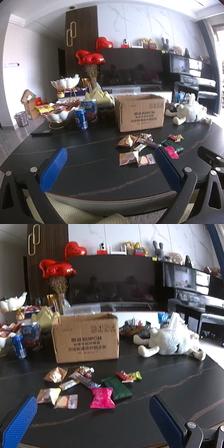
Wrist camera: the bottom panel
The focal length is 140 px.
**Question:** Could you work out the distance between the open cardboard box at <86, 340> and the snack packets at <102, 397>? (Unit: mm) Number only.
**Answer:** 224

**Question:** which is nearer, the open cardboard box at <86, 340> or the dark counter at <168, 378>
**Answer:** dark counter

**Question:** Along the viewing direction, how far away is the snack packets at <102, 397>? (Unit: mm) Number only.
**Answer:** 305

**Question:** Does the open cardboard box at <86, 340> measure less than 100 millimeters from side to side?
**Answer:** no

